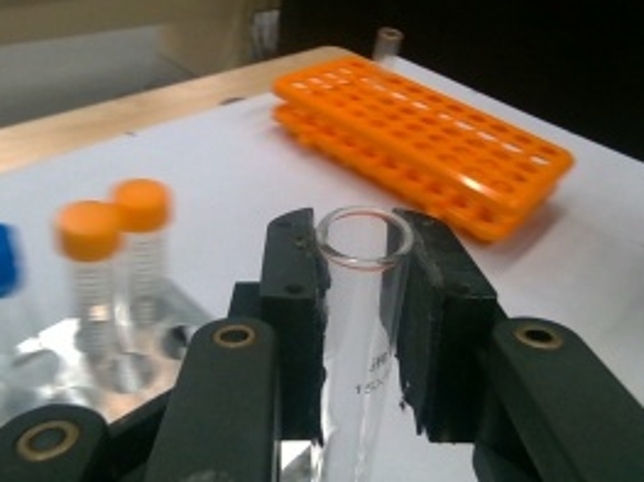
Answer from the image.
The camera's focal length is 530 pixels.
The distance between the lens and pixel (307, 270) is 8.7 cm.
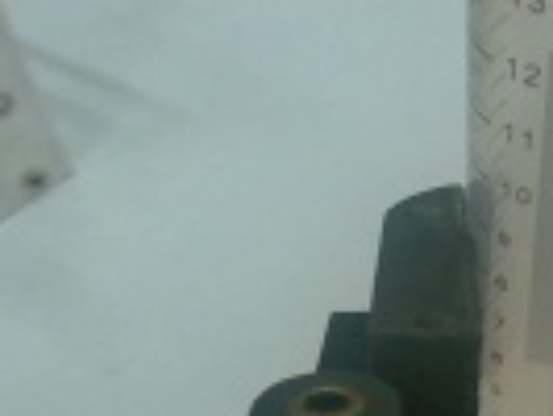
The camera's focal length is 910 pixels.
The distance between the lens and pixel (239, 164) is 33.3 cm.
